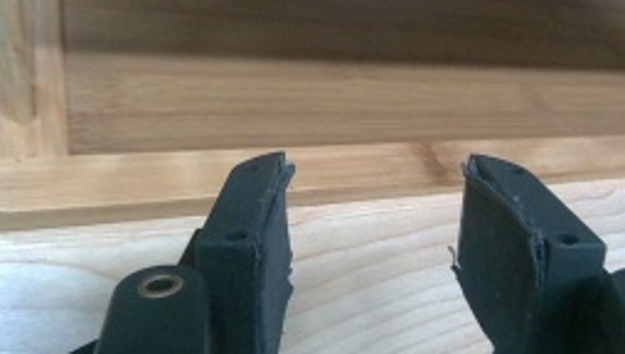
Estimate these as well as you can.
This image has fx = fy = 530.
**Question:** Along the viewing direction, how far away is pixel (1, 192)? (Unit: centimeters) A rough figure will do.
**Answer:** 15 cm

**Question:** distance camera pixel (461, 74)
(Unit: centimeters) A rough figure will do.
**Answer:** 27 cm

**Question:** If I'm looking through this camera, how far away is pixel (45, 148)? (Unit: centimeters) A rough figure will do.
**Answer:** 16 cm

